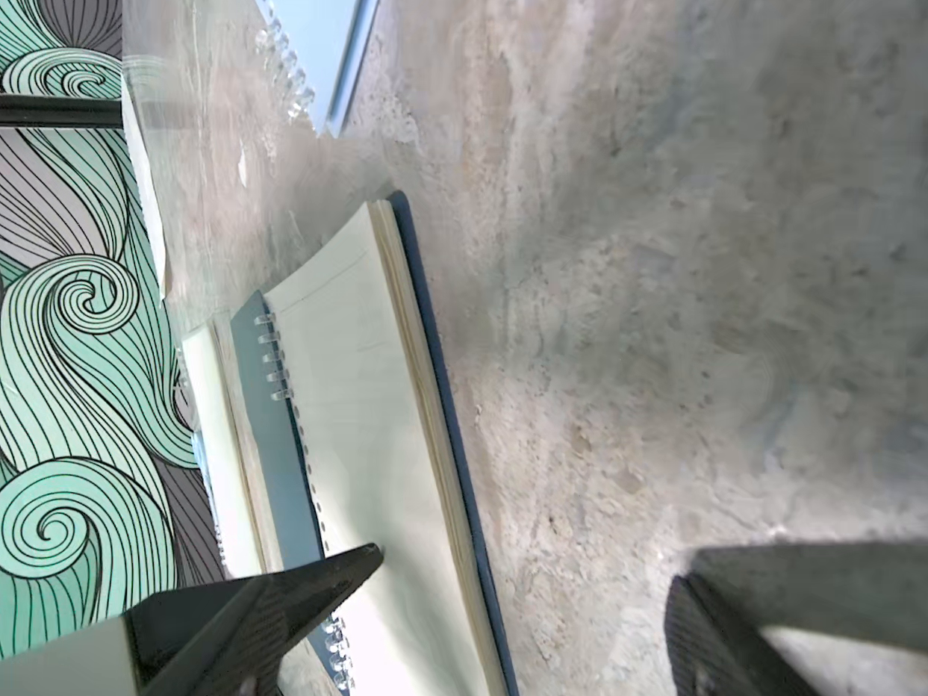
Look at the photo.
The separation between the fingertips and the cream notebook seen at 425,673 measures 12 centimetres.
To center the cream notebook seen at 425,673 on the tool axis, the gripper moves 1 centimetre left and 11 centimetres down.
